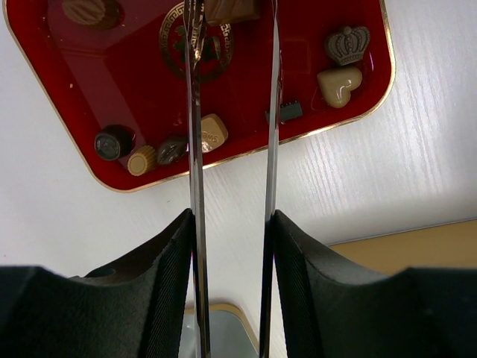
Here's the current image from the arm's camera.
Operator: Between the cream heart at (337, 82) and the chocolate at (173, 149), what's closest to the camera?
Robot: The cream heart is closer.
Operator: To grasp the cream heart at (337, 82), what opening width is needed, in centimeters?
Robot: Somewhere near 2.6 centimeters.
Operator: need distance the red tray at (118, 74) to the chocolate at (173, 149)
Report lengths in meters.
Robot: The distance is about 0.072 meters.
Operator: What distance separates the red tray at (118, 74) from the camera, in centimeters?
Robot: About 22.7 centimeters from the camera.
